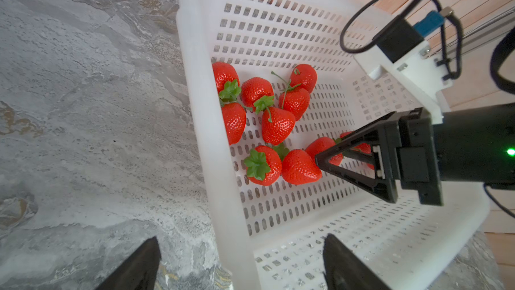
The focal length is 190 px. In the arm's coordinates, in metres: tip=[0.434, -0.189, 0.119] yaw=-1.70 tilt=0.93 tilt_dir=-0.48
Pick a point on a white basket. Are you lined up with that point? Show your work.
White basket: at (258, 19)
Going straight down, the gripper lands at: (239, 243)
Error right in the image ~ 0.029 m
Error up in the image ~ 0.183 m
Image right, in the arm's axes = (cos(yaw), sin(yaw)) = (cos(-1.70), sin(-1.70)) = (-0.129, -0.992)
Image up, in the arm's axes = (-sin(yaw), cos(yaw)) = (0.992, -0.129)
Move = error right * image right + error up * image up = 0.029 * (-0.129, -0.992) + 0.183 * (0.992, -0.129) = (0.178, -0.052) m
Goal = tip + move = (0.434, -0.189) + (0.178, -0.052) = (0.612, -0.241) m
Length of the move = sqrt(0.178**2 + (-0.052)**2) = 0.185 m
Lined up (within 0.02 m)? 0.185 >= 0.02, so no
